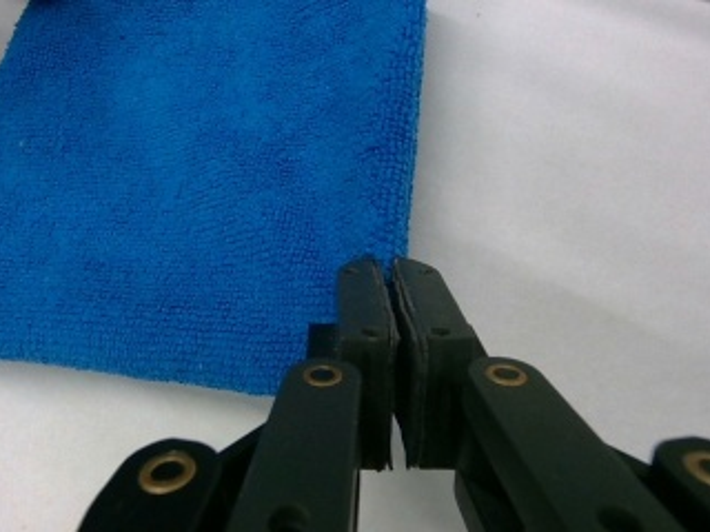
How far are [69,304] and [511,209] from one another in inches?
5.26

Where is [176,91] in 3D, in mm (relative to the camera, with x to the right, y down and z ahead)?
(-67, -65, 178)

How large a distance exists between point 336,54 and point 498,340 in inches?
4.30

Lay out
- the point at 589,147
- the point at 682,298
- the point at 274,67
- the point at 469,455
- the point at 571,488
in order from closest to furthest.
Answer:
the point at 571,488 → the point at 469,455 → the point at 682,298 → the point at 589,147 → the point at 274,67

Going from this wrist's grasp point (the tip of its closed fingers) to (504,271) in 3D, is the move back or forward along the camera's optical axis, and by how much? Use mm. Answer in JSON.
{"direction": "forward", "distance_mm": 21}

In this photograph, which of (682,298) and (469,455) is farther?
(682,298)

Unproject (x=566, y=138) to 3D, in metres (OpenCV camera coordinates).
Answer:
(0.063, -0.038, 0.146)

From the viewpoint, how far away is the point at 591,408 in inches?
4.61

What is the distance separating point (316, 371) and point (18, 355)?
113mm

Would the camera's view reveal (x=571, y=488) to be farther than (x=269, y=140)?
No

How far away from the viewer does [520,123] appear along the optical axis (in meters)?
0.15

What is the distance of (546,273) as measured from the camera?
132 millimetres

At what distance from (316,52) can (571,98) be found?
8.6cm

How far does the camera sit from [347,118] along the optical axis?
15.1cm

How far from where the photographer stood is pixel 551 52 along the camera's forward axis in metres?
0.16

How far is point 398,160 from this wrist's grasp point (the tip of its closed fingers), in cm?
4.0

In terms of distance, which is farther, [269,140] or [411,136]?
[269,140]

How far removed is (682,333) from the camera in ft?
0.40

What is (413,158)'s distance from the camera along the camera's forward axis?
140 mm

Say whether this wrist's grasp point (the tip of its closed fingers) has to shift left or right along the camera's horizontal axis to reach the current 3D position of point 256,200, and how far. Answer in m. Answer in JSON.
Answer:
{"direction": "left", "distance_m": 0.036}

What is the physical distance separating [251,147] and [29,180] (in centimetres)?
8.5

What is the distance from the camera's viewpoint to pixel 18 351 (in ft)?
0.44

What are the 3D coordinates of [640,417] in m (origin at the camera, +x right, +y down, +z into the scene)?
(0.067, 0.036, 0.115)

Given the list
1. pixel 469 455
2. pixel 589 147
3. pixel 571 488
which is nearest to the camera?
pixel 571 488

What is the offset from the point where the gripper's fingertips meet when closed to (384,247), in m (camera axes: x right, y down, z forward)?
(0.002, -0.011, 0.006)

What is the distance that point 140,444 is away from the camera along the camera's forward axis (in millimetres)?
132
